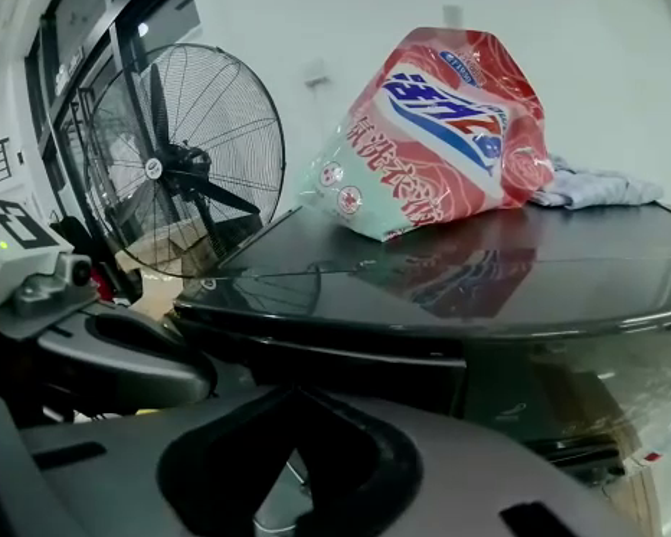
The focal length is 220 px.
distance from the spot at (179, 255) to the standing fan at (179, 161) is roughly 57.3 centimeters
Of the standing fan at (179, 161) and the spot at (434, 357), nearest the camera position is the spot at (434, 357).
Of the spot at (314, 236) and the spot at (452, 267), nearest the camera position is the spot at (452, 267).
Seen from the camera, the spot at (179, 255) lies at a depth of 91.7 centimeters.
